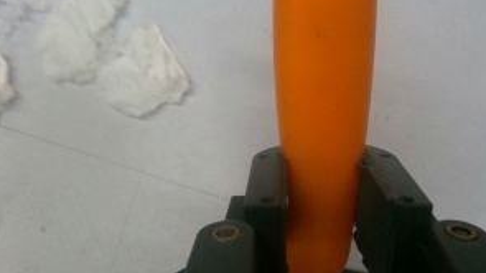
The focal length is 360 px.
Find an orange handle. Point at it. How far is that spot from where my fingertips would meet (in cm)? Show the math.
Where the fingertips would meet: pixel (317, 176), depth ≈ 11.2 cm
Orange handle: pixel (325, 5), depth ≈ 7.6 cm
Ahead = object depth − fingertip depth = 7.6 − 11.2 = -3.6 cm
Right of the fingertips ≈ -0.1 cm
Down from the fingertips ≈ -3.9 cm
Distance = √(ahead² + right² + down²) = √((-3.6)² + (-0.1)² + (-3.9)²) = 5.3 cm
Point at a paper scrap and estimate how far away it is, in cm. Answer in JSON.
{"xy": [145, 83], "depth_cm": 18.3}
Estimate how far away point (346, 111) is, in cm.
8.6
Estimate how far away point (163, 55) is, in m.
0.18
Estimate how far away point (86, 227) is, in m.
0.19
